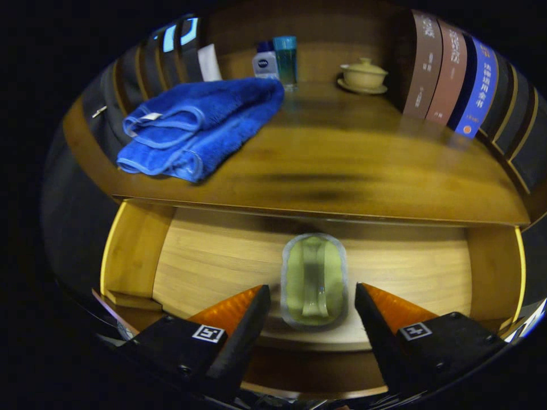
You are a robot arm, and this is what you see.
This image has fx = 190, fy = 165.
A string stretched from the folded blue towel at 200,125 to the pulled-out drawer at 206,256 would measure 20 cm.
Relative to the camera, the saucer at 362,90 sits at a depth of 22 cm.
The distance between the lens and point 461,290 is 13 cm.
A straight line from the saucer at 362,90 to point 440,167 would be 20 cm long.
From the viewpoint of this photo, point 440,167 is 12 cm away.
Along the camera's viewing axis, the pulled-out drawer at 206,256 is 25 cm out.
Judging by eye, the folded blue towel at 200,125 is 14 cm from the camera.
